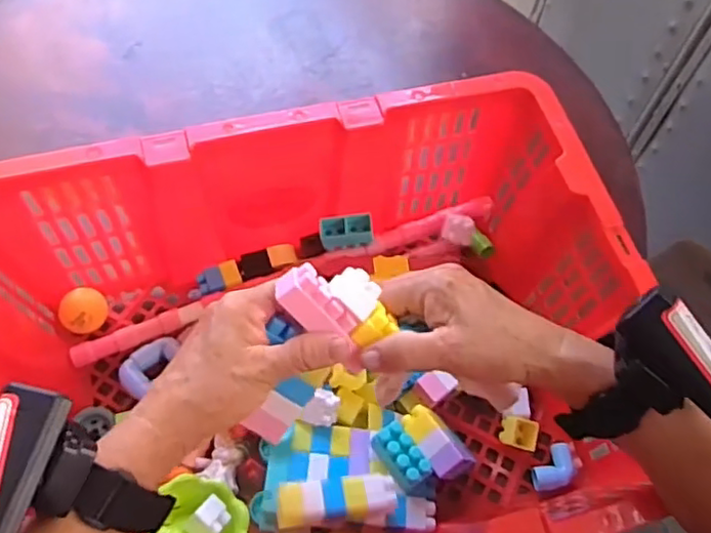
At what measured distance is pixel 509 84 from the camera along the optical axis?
0.53 m

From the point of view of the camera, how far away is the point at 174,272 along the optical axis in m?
0.58

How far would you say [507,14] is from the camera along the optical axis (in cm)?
82.0

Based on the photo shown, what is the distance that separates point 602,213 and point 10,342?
1.455 feet

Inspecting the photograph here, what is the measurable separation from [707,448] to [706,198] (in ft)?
2.20

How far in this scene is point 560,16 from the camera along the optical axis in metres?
1.18

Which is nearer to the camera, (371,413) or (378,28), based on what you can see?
(371,413)

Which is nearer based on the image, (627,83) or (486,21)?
(486,21)

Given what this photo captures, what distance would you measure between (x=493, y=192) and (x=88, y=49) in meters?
0.48

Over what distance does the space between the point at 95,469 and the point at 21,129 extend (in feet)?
1.61

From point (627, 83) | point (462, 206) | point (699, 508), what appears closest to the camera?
point (699, 508)

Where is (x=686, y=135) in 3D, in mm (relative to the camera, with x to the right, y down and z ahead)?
(475, -187, 927)

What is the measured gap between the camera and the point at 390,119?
1.699 feet

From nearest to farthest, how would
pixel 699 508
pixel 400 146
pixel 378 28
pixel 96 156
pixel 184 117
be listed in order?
pixel 699 508, pixel 96 156, pixel 400 146, pixel 184 117, pixel 378 28

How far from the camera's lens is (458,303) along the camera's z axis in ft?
1.21

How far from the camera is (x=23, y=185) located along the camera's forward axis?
47.0 cm

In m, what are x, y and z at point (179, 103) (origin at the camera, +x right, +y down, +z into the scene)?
(-0.192, -0.179, 0.714)

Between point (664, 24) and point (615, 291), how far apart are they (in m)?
0.66

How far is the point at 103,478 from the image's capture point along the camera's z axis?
0.32 metres

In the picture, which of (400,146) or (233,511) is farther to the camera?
(400,146)

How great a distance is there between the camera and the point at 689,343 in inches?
13.03

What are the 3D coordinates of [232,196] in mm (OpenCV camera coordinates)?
(-100, -57, 533)

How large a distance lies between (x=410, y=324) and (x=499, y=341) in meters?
0.06
